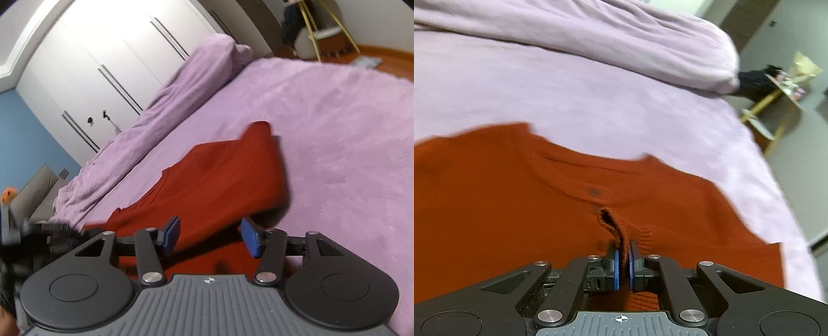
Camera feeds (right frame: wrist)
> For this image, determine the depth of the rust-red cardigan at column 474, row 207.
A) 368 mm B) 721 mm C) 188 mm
C) 188 mm
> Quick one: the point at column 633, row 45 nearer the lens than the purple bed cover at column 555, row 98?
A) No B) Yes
A) No
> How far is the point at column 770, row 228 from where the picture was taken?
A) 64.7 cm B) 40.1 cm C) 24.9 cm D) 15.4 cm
B) 40.1 cm
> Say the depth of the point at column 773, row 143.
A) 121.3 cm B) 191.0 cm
B) 191.0 cm
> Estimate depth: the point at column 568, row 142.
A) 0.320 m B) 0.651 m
A) 0.320 m
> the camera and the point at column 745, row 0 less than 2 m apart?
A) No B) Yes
A) No
